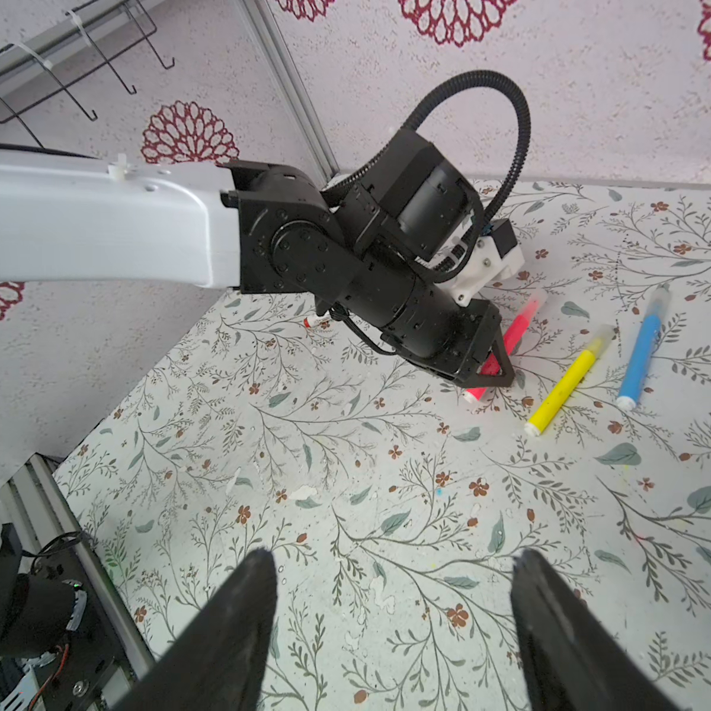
**Question:** From the camera's view, the space between the pink pen near [515, 332] and the blue pen near [657, 304] lies on which side of the blue pen near [657, 304], left or right?
**Answer:** left

**Question:** If the blue pen near [657, 304] and the pink pen near [515, 332] swapped places, which one would move rightward in the picture, the pink pen near [515, 332] or the blue pen near [657, 304]?
**Answer:** the pink pen

